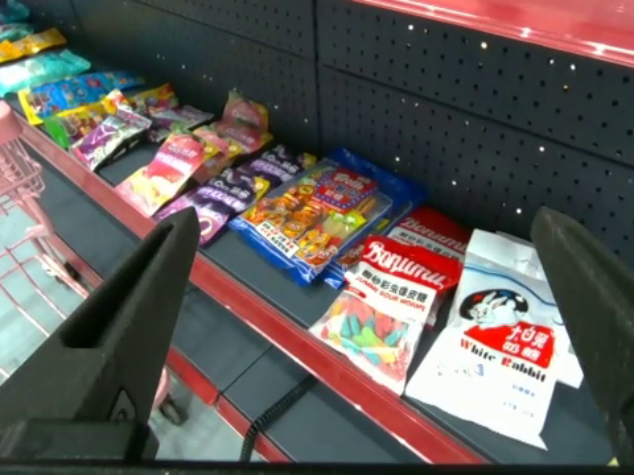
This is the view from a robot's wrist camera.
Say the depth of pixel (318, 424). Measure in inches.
33
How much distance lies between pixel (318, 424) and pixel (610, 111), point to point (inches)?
28
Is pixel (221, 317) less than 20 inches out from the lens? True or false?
false
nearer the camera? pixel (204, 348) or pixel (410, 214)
pixel (410, 214)
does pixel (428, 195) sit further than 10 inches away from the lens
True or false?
true
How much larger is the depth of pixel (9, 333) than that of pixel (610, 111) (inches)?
27
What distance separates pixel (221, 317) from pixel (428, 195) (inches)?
23
